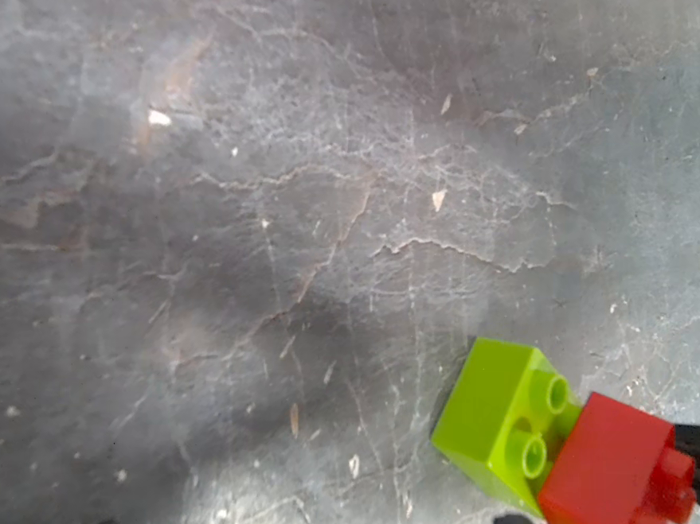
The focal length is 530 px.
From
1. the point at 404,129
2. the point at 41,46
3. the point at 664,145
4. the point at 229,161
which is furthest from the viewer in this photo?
the point at 664,145

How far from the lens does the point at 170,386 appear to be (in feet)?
0.330

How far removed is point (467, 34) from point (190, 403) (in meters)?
0.118

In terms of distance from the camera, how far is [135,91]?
95 mm

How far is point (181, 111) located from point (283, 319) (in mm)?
46

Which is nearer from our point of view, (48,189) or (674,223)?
(48,189)

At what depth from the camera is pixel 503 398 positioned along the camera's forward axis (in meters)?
0.139

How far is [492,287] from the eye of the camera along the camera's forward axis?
0.531 ft

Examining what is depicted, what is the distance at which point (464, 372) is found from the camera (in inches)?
5.96

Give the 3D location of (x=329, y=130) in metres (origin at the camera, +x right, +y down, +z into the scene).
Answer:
(-0.005, -0.029, 0.123)

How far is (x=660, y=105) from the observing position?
0.227 metres

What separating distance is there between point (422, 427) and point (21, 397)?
97 mm

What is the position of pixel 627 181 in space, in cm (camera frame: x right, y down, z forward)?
(10.3, -2.9, 21.1)

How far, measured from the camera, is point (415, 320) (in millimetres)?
142

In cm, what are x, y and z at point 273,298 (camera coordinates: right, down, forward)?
(-1.7, 0.7, 11.5)

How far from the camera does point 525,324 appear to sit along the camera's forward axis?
172 millimetres

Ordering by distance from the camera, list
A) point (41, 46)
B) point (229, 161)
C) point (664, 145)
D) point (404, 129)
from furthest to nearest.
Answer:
point (664, 145) > point (404, 129) > point (229, 161) > point (41, 46)

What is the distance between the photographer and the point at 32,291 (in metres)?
0.085

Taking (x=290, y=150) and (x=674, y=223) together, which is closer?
(x=290, y=150)

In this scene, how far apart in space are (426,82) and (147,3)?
74mm

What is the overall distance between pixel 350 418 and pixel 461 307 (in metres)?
0.046

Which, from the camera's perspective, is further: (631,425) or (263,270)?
(631,425)

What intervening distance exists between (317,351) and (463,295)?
0.051 m
